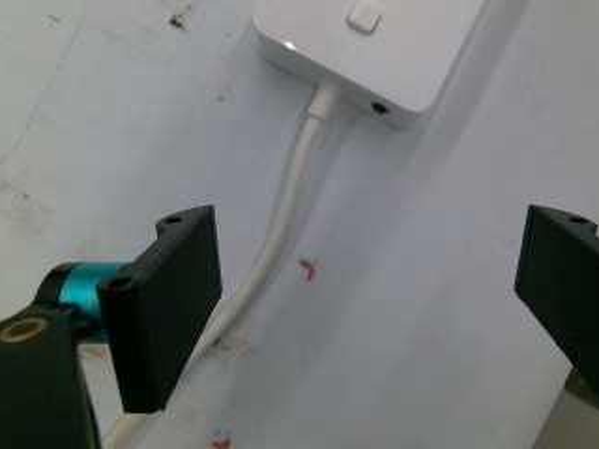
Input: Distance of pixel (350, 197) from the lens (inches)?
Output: Looks like 7.9 in.
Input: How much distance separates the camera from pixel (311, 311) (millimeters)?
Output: 203 mm, roughly.
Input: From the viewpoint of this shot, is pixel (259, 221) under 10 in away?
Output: yep
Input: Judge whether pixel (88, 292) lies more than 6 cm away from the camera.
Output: yep
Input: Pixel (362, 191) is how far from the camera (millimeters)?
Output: Around 201 mm.
